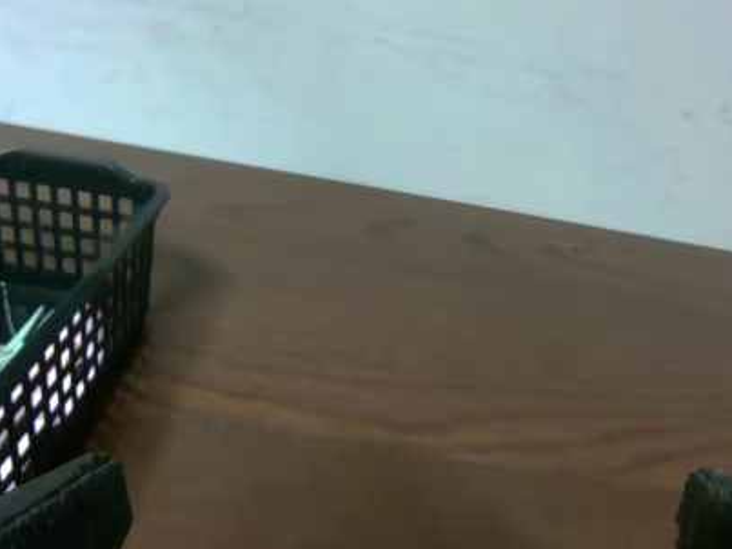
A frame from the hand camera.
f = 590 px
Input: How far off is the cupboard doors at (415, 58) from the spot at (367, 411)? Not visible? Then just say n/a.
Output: n/a
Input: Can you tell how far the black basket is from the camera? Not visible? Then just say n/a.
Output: 37.2 centimetres
